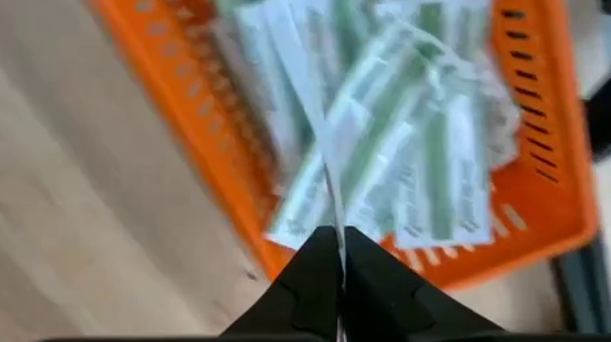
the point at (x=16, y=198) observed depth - 19.2 centimetres
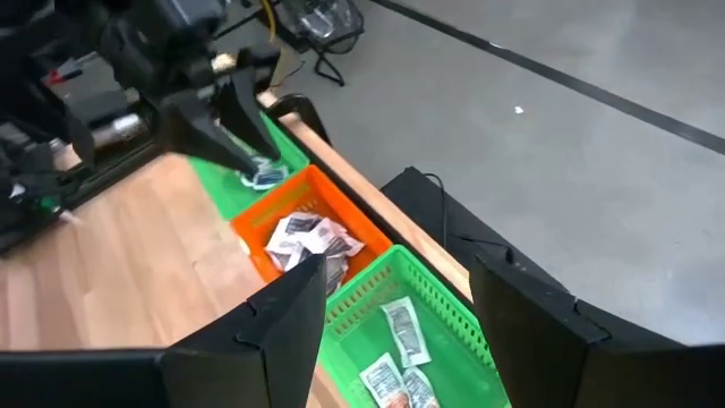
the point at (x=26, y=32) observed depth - 28.2 centimetres
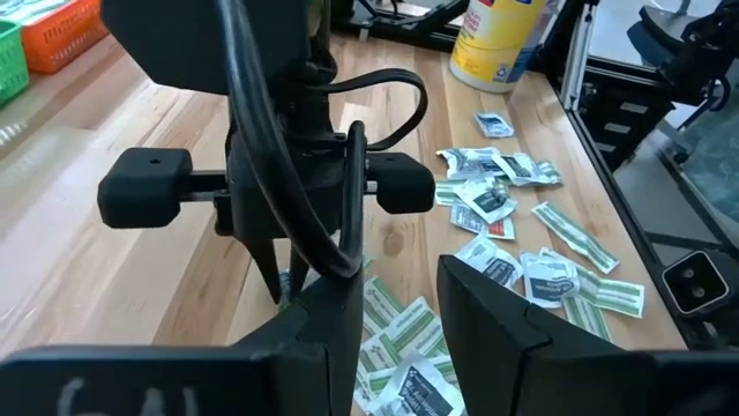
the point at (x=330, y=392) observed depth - 6.1 centimetres
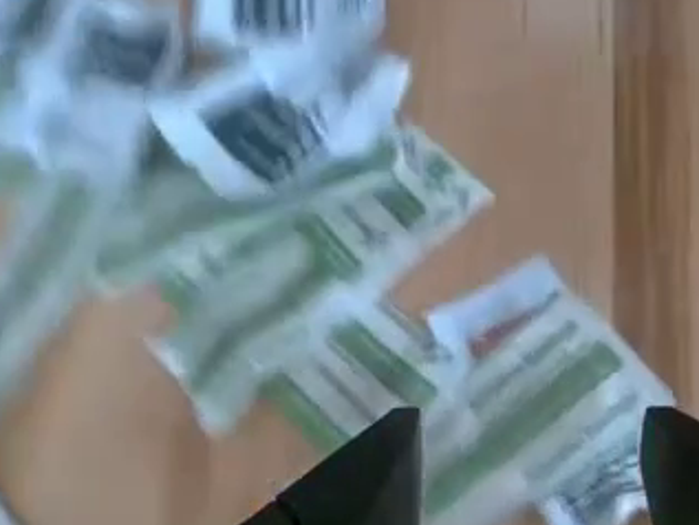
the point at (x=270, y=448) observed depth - 16.2 centimetres
